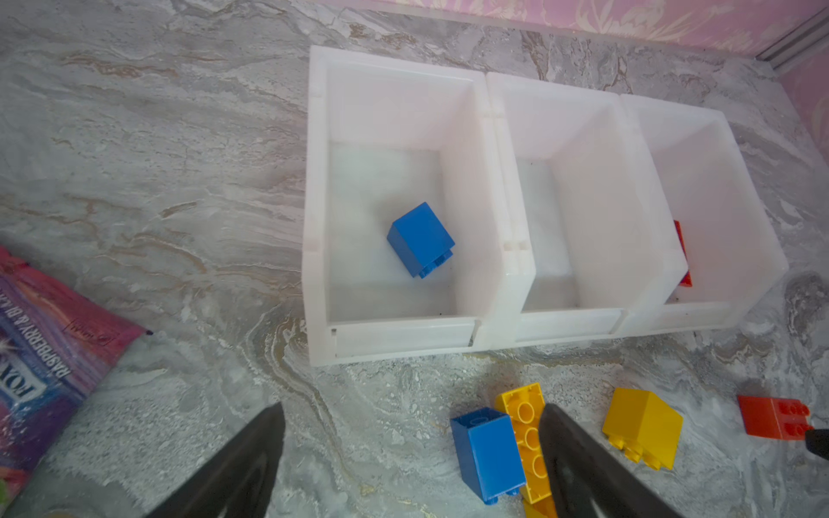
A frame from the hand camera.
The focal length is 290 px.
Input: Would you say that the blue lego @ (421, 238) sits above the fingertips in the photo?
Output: yes
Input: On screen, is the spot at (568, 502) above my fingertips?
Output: no
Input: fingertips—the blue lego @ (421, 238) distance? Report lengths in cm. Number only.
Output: 13.0
